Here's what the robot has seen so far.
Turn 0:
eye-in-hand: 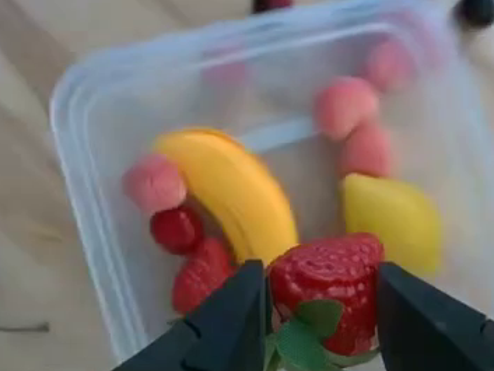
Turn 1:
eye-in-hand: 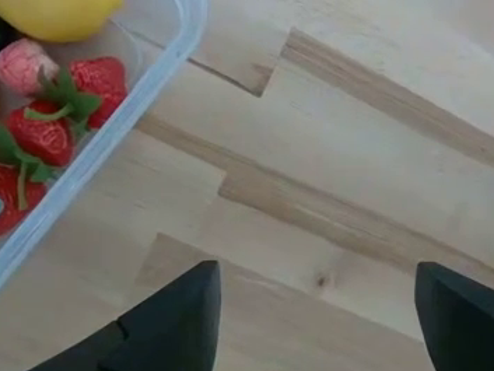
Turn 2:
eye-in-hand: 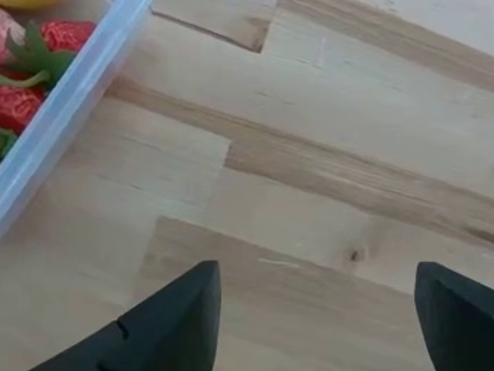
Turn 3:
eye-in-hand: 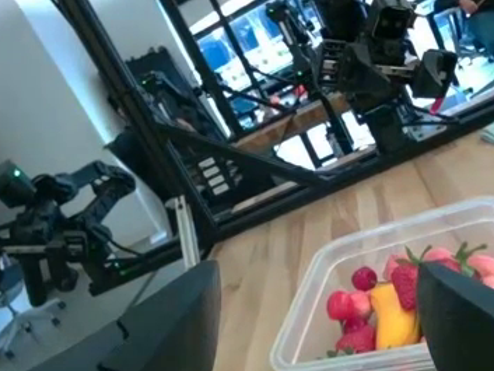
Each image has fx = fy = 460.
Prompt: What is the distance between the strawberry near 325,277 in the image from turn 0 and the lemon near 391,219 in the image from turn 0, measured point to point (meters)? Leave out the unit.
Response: 0.129

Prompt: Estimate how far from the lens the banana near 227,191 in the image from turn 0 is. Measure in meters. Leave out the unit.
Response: 0.210

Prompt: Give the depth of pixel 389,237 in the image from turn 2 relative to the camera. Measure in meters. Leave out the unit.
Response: 0.221

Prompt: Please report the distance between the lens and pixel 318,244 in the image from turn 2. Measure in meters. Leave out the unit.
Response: 0.218

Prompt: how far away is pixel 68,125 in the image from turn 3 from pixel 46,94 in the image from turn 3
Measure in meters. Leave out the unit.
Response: 0.281

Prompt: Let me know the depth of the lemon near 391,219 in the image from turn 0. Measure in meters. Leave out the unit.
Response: 0.215

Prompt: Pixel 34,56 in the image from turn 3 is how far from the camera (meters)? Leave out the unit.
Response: 3.682

